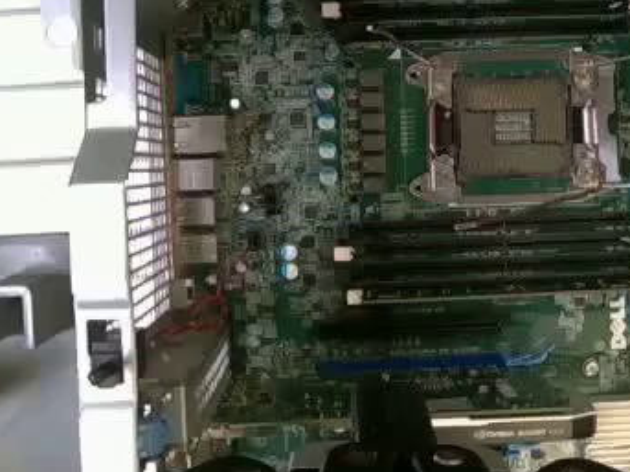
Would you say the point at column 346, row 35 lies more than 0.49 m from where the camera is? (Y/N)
N
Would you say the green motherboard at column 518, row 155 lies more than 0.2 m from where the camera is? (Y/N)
Y
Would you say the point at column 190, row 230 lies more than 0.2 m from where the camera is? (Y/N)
Y
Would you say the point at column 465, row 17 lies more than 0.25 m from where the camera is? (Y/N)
Y
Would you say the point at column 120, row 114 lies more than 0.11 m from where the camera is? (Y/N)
Y
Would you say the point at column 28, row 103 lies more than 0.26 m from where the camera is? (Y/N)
Y
